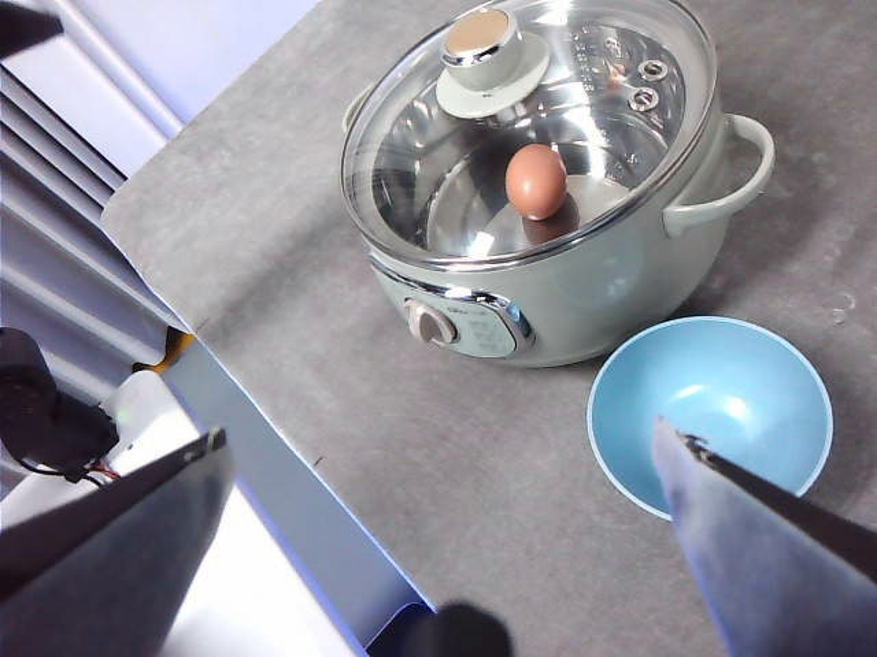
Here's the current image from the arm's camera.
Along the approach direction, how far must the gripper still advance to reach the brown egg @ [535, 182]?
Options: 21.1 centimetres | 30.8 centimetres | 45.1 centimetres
30.8 centimetres

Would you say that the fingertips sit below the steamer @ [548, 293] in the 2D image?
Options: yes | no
yes

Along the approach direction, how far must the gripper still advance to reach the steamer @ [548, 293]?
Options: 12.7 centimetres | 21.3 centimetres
21.3 centimetres

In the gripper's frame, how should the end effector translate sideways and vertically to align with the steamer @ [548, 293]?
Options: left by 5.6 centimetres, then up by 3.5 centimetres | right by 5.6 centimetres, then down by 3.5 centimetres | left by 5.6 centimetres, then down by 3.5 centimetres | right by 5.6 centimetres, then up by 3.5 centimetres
right by 5.6 centimetres, then down by 3.5 centimetres

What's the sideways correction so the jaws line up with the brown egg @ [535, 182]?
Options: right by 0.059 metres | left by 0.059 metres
right by 0.059 metres

